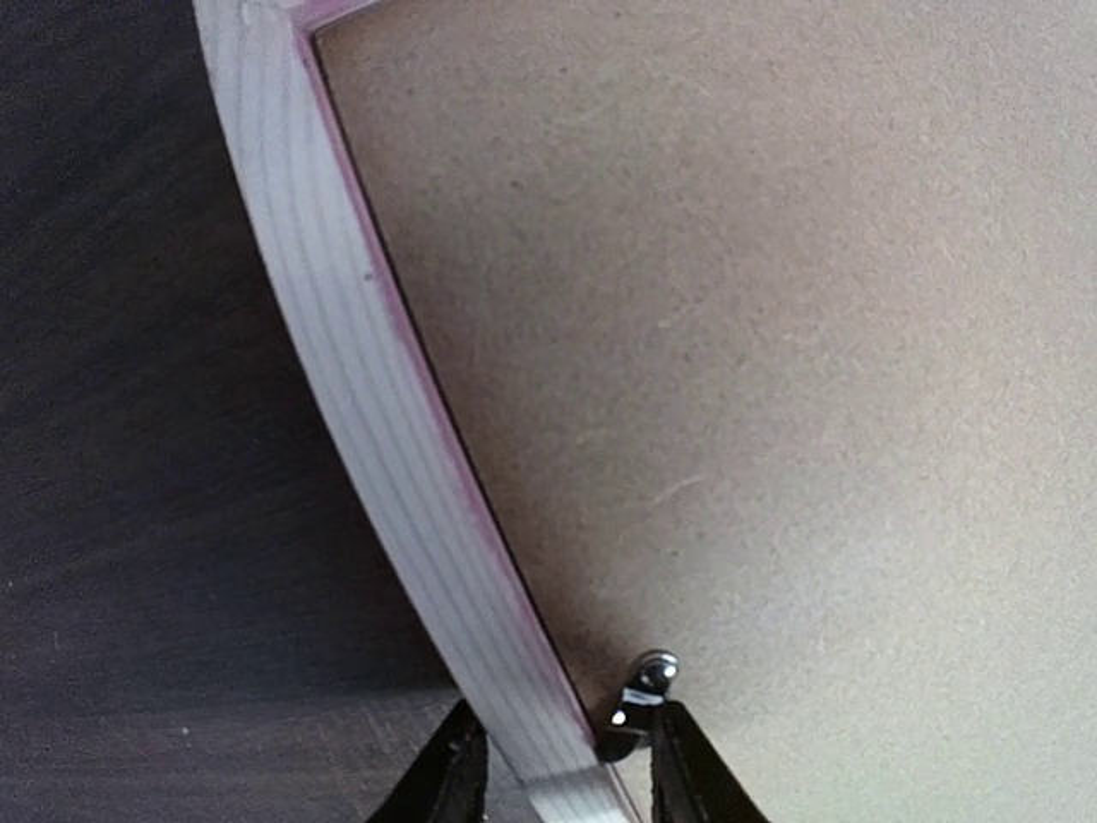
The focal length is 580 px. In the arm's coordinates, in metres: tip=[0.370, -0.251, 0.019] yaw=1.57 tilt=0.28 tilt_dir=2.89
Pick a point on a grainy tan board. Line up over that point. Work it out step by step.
Grainy tan board: at (748, 264)
Going straight down, the gripper lands at: (568, 728)
Gap right in the picture ≈ 0.025 m
Gap up in the picture ≈ 0.078 m
Picture right, in the arm's axes = (cos(yaw), sin(yaw)) = (cos(1.57), sin(1.57)) = (0.001, 1.000)
Picture up, in the arm's axes = (-sin(yaw), cos(yaw)) = (-1.000, 0.001)
Move = gap right × picture right + gap up × picture up = 0.025 × (0.001, 1.000) + 0.078 × (-1.000, 0.001) = (-0.078, 0.025) m
Goal = tip + move = (0.370, -0.251) + (-0.078, 0.025) = (0.292, -0.226) m
Length of the move = √((-0.078)² + 0.025²) = 0.082 m
Lined up before moving (within 0.02 m)? 0.082 ≥ 0.02, so no
